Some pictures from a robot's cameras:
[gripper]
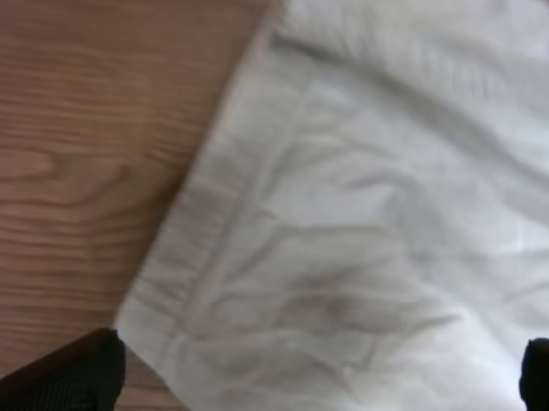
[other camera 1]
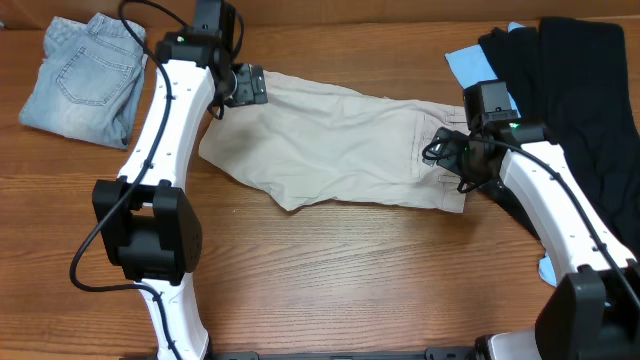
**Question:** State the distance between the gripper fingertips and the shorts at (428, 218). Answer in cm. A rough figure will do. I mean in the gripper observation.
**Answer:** 15 cm

